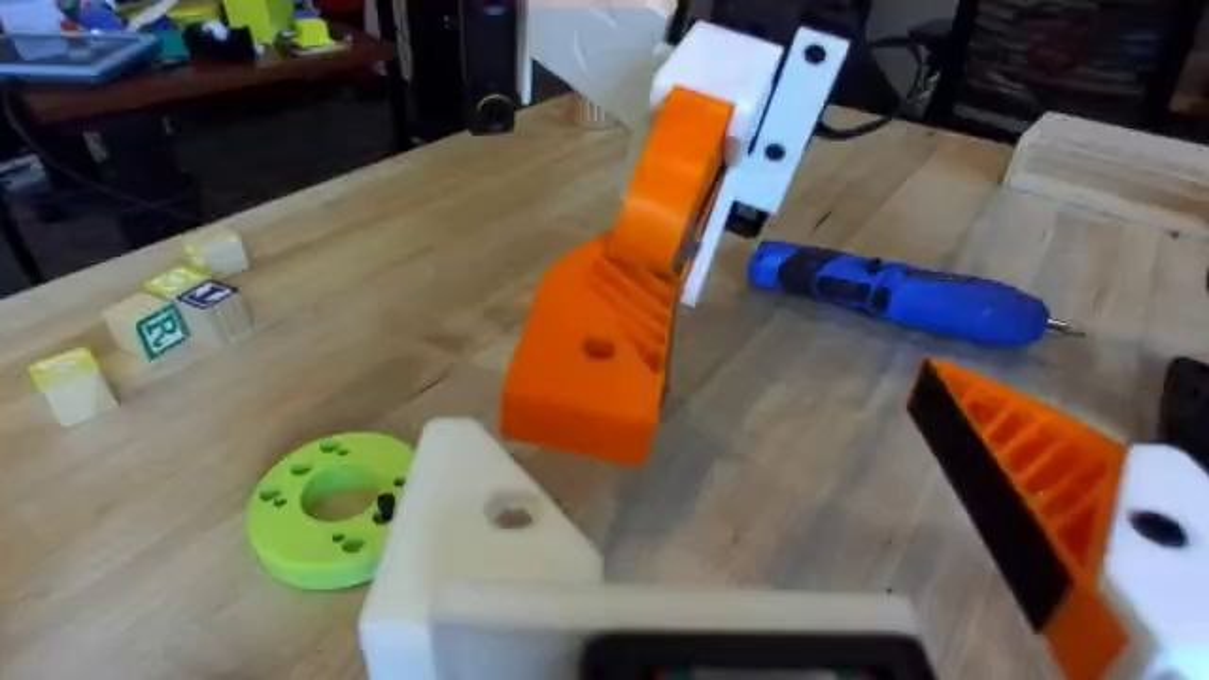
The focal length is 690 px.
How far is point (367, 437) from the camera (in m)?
0.39
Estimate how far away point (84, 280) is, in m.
0.54
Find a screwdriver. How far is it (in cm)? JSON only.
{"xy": [954, 305], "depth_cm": 48.3}
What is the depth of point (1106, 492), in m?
0.12
